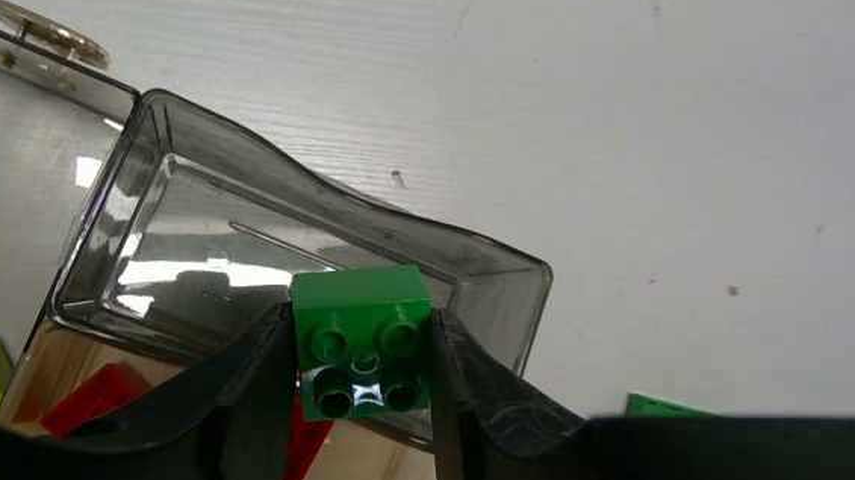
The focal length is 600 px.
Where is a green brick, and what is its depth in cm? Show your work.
Location: (360, 317)
Opposite edges: (358, 270), (370, 415)
Span in the image = sqrt((370 - 358)^2 + (415 - 270)^2) = 145 px
Physical span: about 3.6 cm
Depth = focal length * physical span / span in the image = 600 * 3.6 / 145 = 14.9 cm
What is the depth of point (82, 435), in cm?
7.0
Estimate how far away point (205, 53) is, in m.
0.256
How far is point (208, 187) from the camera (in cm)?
25.5
